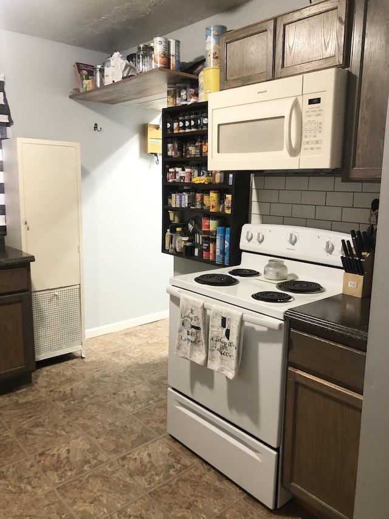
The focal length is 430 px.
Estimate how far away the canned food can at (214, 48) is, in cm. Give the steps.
Opposite edges: (215, 25), (215, 66)
Physical size ≈ 23.4 cm
Size in pixels = 66 − 25 = 41 px
Depth = focal length × physical size / size in pixels = 430 × 23.4 / 41 = 245.4 cm
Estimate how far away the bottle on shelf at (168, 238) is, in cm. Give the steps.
Opposite edges: (167, 228), (167, 250)
Physical size ≈ 15.5 cm
Size in pixels = 250 − 228 = 22 px
Depth = focal length × physical size / size in pixels = 430 × 15.5 / 22 = 303.0 cm
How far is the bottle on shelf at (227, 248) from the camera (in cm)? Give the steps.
Opposite edges: (227, 227), (226, 265)
Physical size ≈ 23.2 cm
Size in pixels = √((227 − 226)² + (265 − 227)²) = 38 px
Depth = focal length × physical size / size in pixels = 430 × 23.2 / 38 = 262.5 cm
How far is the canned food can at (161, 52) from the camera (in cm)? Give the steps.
Opposite edges: (160, 37), (161, 67)
Physical size ≈ 18.7 cm
Size in pixels = √((161 − 160)² + (67 − 37)²) = 30 px
Depth = focal length × physical size / size in pixels = 430 × 18.7 / 30 = 268.0 cm
